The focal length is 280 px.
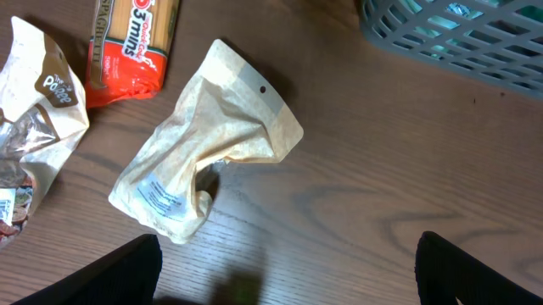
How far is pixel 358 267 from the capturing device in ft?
1.134

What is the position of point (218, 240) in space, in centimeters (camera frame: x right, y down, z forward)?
(-6.7, 10.6, 33.5)

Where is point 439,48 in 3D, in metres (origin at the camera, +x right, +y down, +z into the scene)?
(0.167, -0.105, 0.275)

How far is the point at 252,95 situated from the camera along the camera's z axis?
30.5cm

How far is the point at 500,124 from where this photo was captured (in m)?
0.350

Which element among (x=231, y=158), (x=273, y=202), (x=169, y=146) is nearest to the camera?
(x=231, y=158)

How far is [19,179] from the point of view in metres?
0.280

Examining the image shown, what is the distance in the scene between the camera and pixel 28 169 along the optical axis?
0.290m

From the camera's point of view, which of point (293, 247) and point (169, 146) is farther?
point (293, 247)

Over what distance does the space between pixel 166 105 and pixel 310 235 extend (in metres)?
0.234

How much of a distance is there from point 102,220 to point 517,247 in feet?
1.729

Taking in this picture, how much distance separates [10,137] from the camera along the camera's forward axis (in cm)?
28.6

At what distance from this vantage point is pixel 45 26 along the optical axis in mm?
313

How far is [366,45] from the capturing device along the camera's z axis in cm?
33.6

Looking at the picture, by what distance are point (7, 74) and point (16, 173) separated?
4.70 inches

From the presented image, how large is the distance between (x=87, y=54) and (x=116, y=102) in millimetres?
65

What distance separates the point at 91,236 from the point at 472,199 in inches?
18.72

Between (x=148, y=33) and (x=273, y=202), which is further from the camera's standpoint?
(x=273, y=202)

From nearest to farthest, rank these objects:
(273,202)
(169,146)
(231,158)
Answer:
(231,158) → (169,146) → (273,202)

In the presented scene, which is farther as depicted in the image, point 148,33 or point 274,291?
point 274,291

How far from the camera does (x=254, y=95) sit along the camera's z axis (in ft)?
0.997

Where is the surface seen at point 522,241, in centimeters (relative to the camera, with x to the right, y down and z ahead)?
(32.6, 11.6, 35.8)

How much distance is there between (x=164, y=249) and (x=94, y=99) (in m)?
0.188
